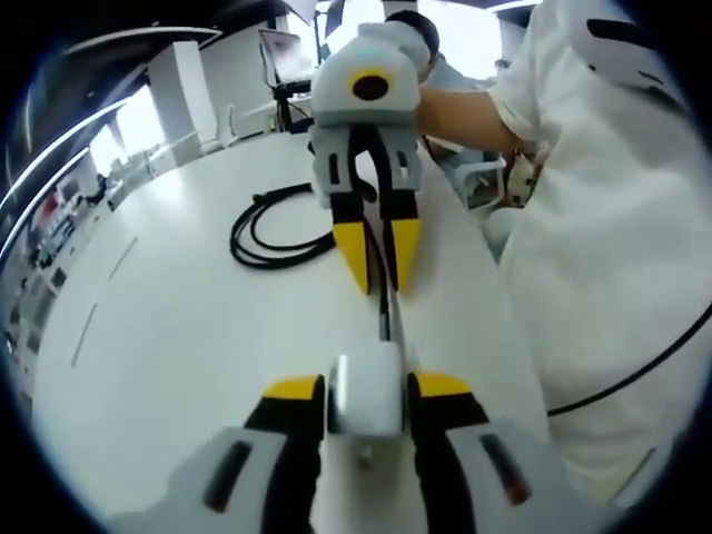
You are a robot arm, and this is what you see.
true distance the spot at <512, 414> to the white charger adapter at pixel <367, 392> (cm) = 9.4
the spot at <273, 137> distance to camera (cm) = 57.5
nearer item, the white table at pixel <189, 334> vs the spot at <224, 384> = spot at <224, 384>
camera-to-white charger adapter at pixel <367, 392> distance (cm) = 9.6
larger camera distance the spot at <471, 129> or the spot at <209, 148> = spot at <209, 148>
